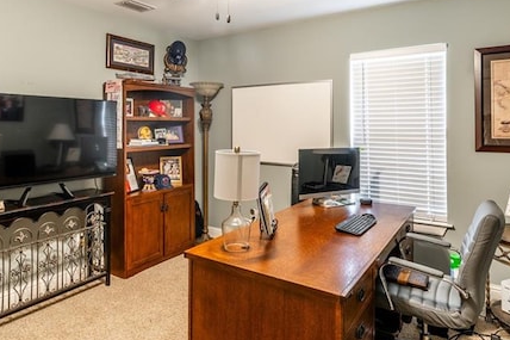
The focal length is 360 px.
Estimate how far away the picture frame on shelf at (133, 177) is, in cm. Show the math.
Endpoints: (126, 158), (135, 191)
True span ≈ 33.5 cm
Apparent span = sqrt((135 - 126)^2 + (191 - 158)^2) = 34 px
Depth = focal length * true span / apparent span = 360 * 33.5 / 34 = 354.7 cm
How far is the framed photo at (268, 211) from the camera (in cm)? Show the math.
Endpoints: (264, 182), (269, 239)
True span ≈ 31.8 cm
Apparent span = sqrt((269 - 264)^2 + (239 - 182)^2) = 57 px
Depth = focal length * true span / apparent span = 360 * 31.8 / 57 = 200.8 cm
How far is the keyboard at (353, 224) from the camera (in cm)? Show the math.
Endpoints: (341, 233), (372, 213)
True span ≈ 22.6 cm
Apparent span = sqrt((372 - 341)^2 + (233 - 213)^2) = 37 px
Depth = focal length * true span / apparent span = 360 * 22.6 / 37 = 219.9 cm
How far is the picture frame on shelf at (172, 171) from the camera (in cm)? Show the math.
Endpoints: (173, 155), (173, 187)
True span ≈ 35.1 cm
Apparent span = 187 - 155 = 32 px
Depth = focal length * true span / apparent span = 360 * 35.1 / 32 = 394.9 cm
